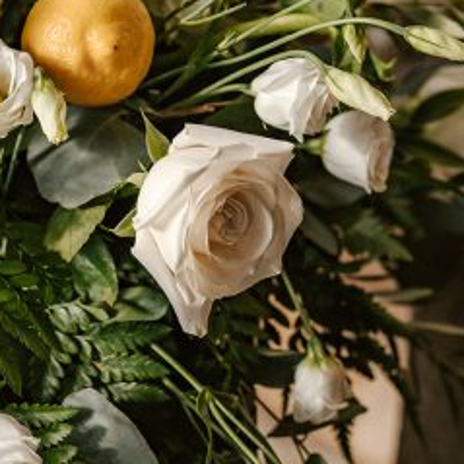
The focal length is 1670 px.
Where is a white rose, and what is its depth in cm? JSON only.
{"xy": [214, 218], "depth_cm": 70.0}
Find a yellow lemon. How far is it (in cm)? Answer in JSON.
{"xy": [92, 39], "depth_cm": 73.7}
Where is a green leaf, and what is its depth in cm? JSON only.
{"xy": [117, 453], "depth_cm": 74.3}
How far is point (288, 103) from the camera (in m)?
0.737
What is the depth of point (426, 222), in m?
0.950
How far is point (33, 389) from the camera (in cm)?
77.0
